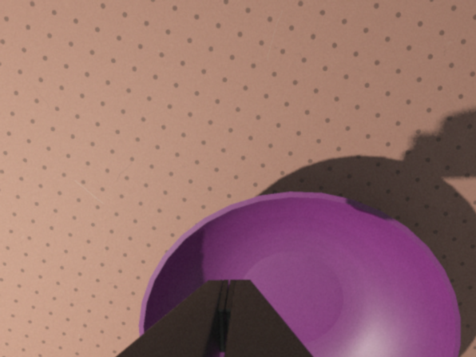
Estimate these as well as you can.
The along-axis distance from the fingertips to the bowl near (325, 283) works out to 11cm.
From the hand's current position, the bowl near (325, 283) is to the right.
